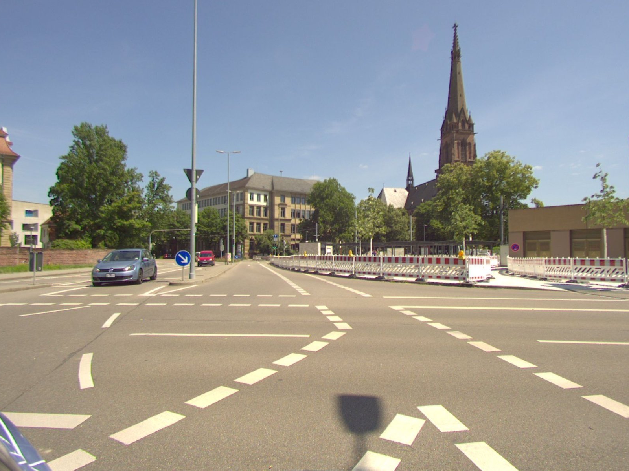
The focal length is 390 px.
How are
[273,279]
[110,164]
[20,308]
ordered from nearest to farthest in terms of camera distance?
[20,308], [273,279], [110,164]

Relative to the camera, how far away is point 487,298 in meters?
10.8

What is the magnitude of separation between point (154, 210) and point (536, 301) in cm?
6384

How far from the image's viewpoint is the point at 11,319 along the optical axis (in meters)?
7.73

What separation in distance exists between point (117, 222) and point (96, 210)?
7026 mm

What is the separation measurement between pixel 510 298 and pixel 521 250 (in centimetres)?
2103

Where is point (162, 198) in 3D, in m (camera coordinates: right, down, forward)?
(-26.22, -6.17, 67.72)

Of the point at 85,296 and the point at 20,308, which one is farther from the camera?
the point at 85,296

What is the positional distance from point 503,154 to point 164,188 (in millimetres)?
61695

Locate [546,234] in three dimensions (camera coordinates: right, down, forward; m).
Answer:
(16.88, -0.04, 28.47)

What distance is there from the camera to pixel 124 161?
6693 cm

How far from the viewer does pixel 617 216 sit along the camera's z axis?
20.3m

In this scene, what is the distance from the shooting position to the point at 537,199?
2783 inches

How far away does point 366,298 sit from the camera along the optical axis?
10.7 meters

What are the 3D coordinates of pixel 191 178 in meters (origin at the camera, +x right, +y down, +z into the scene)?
(-5.17, -2.33, 16.47)

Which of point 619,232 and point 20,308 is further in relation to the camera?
point 619,232

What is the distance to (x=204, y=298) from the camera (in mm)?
10779

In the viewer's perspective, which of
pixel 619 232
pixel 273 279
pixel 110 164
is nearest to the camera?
pixel 273 279

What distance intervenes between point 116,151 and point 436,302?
7167 centimetres

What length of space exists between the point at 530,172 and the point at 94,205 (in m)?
77.3

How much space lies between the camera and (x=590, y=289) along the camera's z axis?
46.6ft

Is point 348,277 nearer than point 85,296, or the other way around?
point 85,296

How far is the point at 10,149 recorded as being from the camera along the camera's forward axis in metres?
58.8
